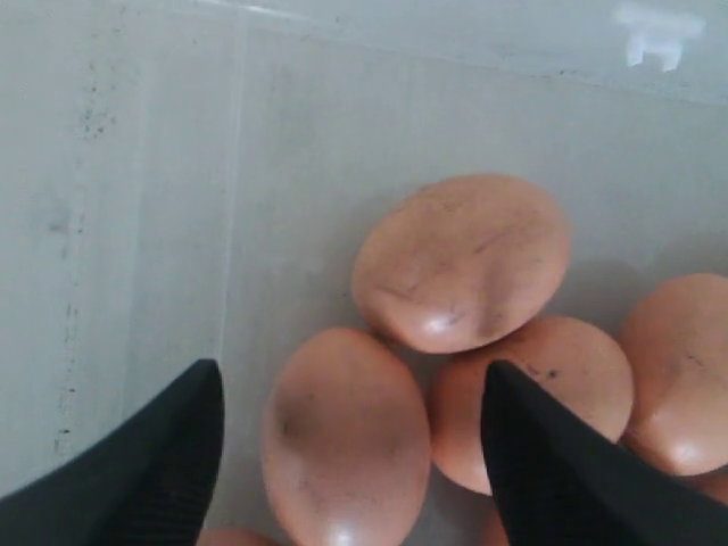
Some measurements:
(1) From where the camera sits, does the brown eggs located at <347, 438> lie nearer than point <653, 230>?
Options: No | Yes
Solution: Yes
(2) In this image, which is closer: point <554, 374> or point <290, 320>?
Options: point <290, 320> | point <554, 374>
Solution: point <554, 374>
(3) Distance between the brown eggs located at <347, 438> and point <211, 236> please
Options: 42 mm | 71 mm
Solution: 71 mm
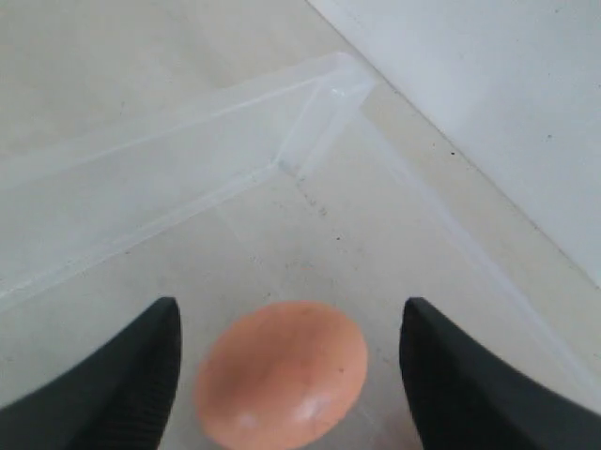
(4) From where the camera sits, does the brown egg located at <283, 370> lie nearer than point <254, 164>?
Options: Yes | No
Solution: Yes
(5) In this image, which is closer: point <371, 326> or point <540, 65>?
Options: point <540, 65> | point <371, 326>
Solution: point <371, 326>
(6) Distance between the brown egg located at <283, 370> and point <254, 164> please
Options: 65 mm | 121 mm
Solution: 121 mm
